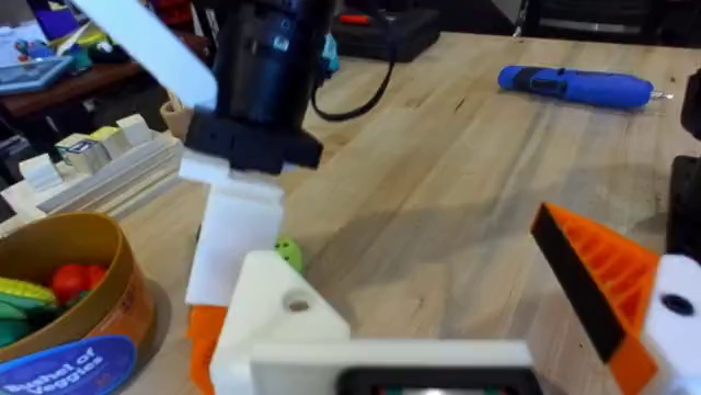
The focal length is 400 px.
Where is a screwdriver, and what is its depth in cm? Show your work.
Position in the image: (607, 89)
Opposite edges: (584, 102), (587, 71)
Size in the image = sqrt((587 - 584)^2 + (102 - 71)^2) = 31 px
Physical size ≈ 4.3 cm
Distance = focal length * physical size / size in the image = 400 * 4.3 / 31 = 55.5 cm
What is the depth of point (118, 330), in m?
0.295
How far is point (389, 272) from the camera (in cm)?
38.0
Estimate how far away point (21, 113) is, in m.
1.162
